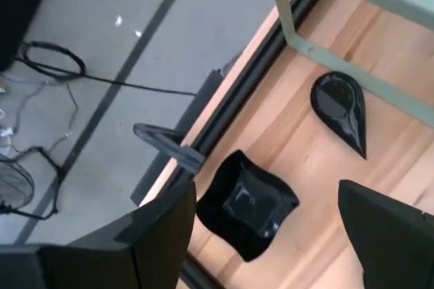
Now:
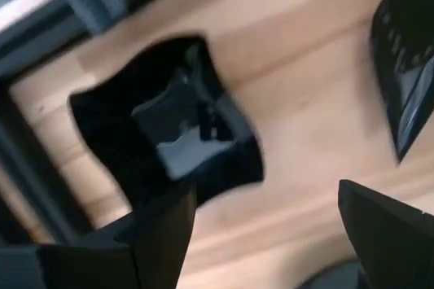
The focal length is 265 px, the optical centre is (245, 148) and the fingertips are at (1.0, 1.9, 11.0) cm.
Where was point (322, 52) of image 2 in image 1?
[301, 127]
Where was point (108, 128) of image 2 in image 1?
[216, 216]
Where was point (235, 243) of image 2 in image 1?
[313, 264]
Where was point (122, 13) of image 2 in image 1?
[204, 159]
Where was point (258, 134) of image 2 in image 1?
[290, 185]
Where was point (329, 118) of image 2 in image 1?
[322, 157]
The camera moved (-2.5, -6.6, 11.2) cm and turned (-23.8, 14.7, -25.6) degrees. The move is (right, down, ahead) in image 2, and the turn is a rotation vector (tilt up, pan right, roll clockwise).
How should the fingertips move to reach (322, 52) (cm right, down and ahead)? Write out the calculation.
Same point in image 1: (301, 127)
Lens distortion: small
Corrected for the turn = (301, 127) rotated by (23.8, -14.7, 25.6) degrees = (266, 25)
Parallax in x = 266 - 322 = -56 px
Pixels from centre = 266 - 245 = 21 px
Depth = (focal length * move right - pixels from centre * move ahead) / parallax = (265 * (-2.5) - 21 * 11.2) / (-56) = (-662.5 - 235.2) / (-56) = -897.7 / (-56) = 16.0 cm
Right of the camera = (x - centre x) * depth / focal length = (322 - 245) * 16.0 / 265 = 4.6 cm
Down from the camera = (y - centre y) * depth / focal length = (52 - 148) * 16.0 / 265 = -5.8 cm
From the fingertips = (right, down, depth) - fingertips = (4.6, -5.8, 16.0) - (1.0, 1.9, 11.0) = (3.6, -7.7, 5.0) cm
Would closing now pinch that exact spot? no
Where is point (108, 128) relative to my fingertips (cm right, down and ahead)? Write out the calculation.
Same point in image 1: (216, 216)
Lens distortion: small
Corrected for the turn = (216, 216) rotated by (23.8, -14.7, 25.6) degrees = (142, 71)
Parallax in y = 71 - 128 = -57 px
Pixels from centre = 71 - 148 = -77 px
Depth = (focal length * move down - pixels from centre * move ahead) / parallax = (265 * (-6.6) - (-77) * 11.2) / (-57) = (-1749 - (-862.4)) / (-57) = -886.6 / (-57) = 15.6 cm
Right of the camera = (x - centre x) * depth / focal length = (108 - 245) * 15.6 / 265 = -8.1 cm
Down from the camera = (y - centre y) * depth / focal length = (128 - 148) * 15.6 / 265 = -1.2 cm
From the fingertips = (right, down, depth) - fingertips = (-8.1, -1.2, 15.6) - (1.0, 1.9, 11.0) = (-9.1, -3.1, 4.6) cm
Would closing now pinch that exact spot? no
